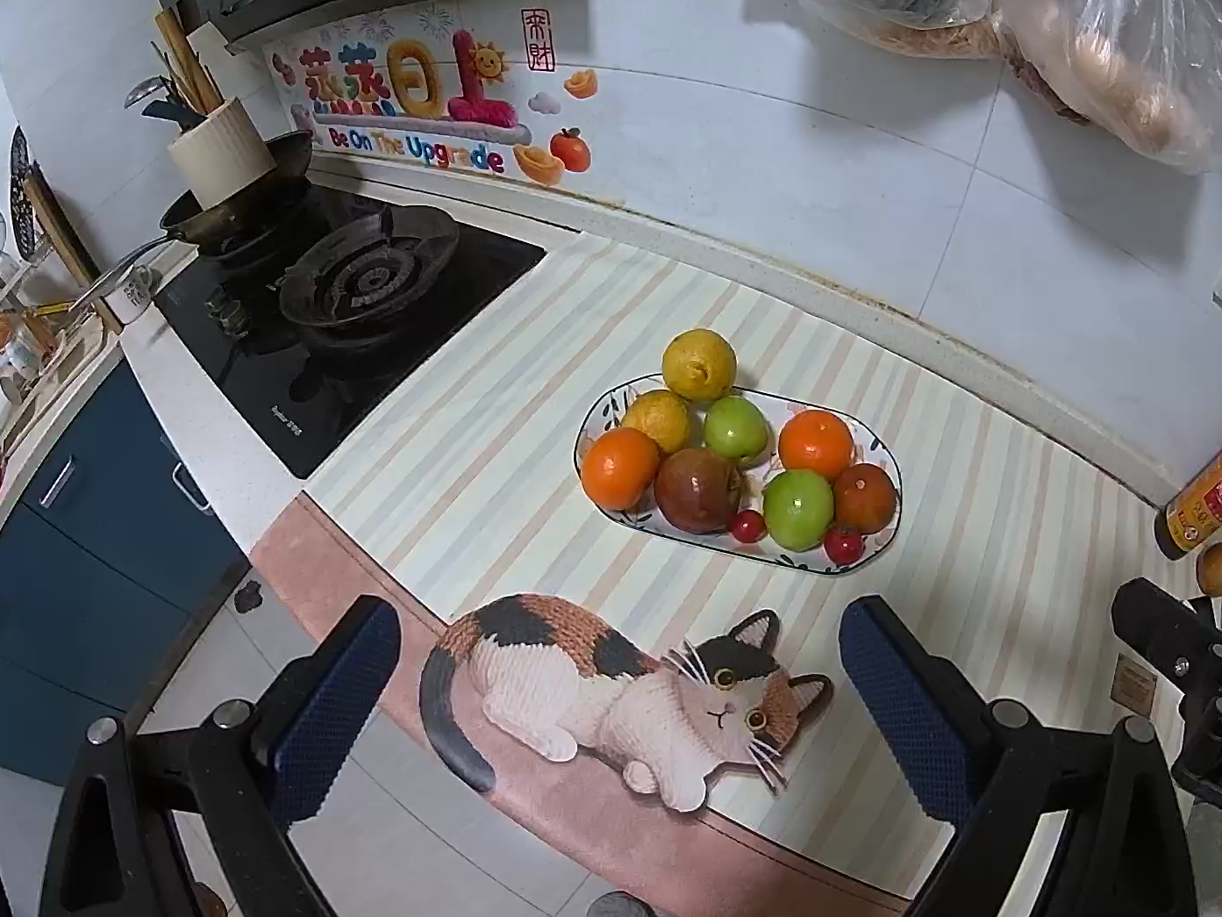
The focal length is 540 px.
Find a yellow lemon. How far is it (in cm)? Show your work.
Position in the image: (659, 413)
Edges: (634, 400), (688, 438)
Span in pixels = √((688 - 634)² + (438 - 400)²) = 66 px
True span ≈ 5.3 cm
Distance = focal length · true span / span in pixels = 540 · 5.3 / 66 = 43.4 cm
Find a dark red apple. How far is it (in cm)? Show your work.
Position in the image: (698, 489)
Edges: (658, 471), (737, 510)
Span in pixels = √((737 - 658)² + (510 - 471)²) = 88 px
True span ≈ 6.5 cm
Distance = focal length · true span / span in pixels = 540 · 6.5 / 88 = 39.9 cm
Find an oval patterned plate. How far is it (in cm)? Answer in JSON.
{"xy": [611, 405], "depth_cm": 48.2}
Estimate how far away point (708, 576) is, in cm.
41.0
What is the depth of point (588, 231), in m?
0.68
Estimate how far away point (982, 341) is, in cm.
46.1
